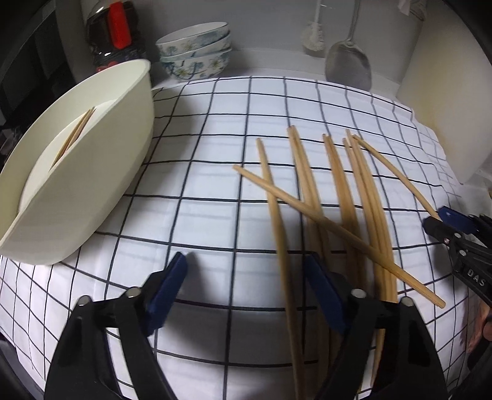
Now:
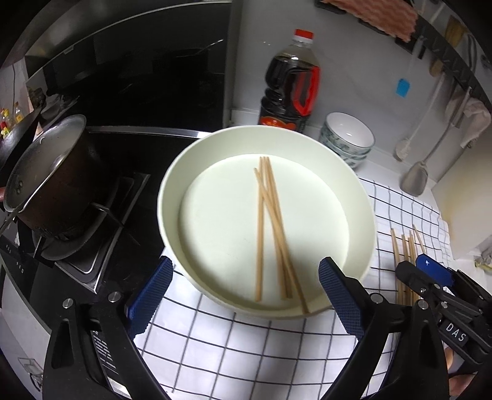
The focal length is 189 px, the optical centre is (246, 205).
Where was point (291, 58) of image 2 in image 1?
[97, 12]
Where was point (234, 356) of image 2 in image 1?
[32, 318]
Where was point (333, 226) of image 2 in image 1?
hidden
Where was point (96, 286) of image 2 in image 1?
out of view
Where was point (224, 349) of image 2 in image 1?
[29, 308]
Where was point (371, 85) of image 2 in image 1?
out of view
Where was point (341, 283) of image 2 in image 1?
on the gripper
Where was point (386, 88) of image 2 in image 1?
out of view
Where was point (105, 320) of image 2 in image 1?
on the gripper
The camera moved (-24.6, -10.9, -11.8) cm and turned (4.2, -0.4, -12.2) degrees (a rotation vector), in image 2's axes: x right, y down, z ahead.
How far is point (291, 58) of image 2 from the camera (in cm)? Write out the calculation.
Match in image 1: (97, 12)
Lens distortion: too large to triangulate
Depth ≈ 23.6 cm
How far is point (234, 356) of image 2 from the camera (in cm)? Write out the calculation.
Match in image 1: (32, 318)
Lens distortion: too large to triangulate
Depth ≈ 17.9 cm
